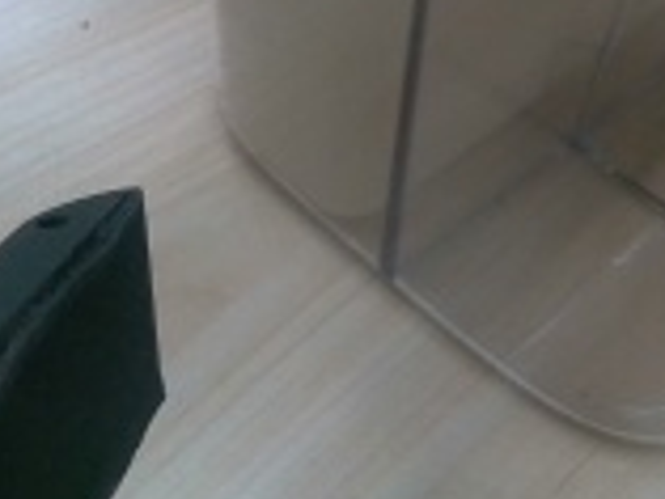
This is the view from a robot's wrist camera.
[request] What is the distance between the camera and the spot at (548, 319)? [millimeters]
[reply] It's about 193 mm away.
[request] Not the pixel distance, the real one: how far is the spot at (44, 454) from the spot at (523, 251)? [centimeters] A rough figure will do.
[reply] It's about 14 cm.
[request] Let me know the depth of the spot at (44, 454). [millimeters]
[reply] Maybe 78 mm.
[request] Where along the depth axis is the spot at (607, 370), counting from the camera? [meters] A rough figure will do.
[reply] It's 0.19 m away.
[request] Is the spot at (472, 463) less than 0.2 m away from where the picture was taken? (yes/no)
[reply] Yes
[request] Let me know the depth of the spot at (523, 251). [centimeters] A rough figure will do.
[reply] Roughly 20 cm from the viewpoint.
